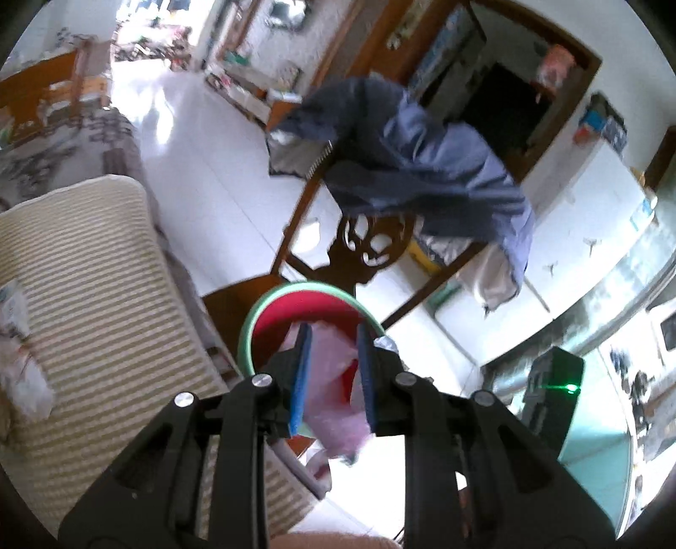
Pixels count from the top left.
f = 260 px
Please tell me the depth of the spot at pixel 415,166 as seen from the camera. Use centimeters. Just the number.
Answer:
42.2
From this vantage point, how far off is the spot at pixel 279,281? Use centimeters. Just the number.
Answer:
70.3
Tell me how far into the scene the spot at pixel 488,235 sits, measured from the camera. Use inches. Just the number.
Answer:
13.9
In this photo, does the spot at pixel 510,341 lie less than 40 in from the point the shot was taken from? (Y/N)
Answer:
N
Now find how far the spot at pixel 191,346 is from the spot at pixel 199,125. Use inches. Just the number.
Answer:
97.7
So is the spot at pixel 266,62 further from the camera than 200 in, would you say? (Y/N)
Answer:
N
